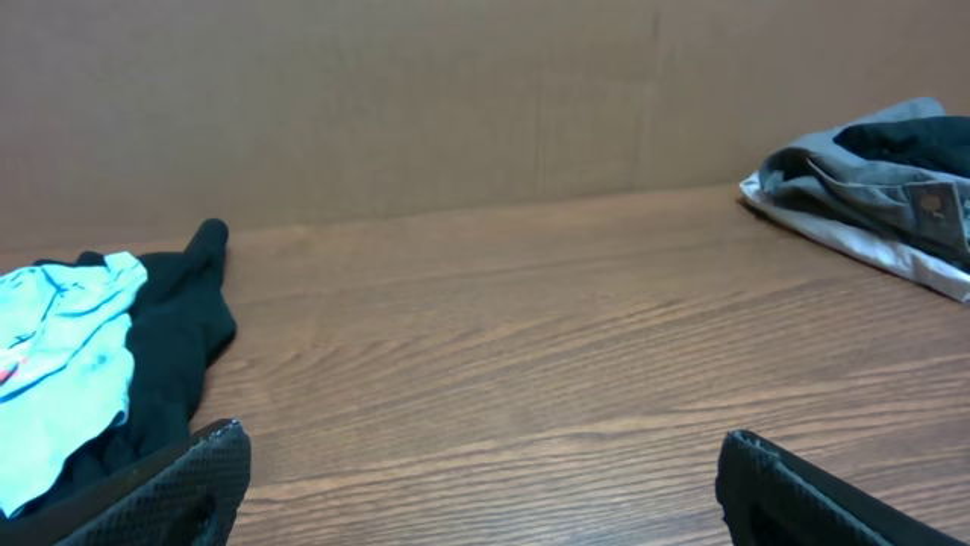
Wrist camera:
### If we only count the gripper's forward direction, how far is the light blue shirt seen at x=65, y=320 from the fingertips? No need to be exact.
0.26 meters

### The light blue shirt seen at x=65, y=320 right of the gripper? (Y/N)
N

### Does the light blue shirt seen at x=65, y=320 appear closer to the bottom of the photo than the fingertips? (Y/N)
N

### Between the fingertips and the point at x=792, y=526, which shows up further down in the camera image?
the point at x=792, y=526

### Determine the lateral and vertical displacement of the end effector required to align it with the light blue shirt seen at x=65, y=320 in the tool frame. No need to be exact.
left: 0.33 meters / down: 0.13 meters

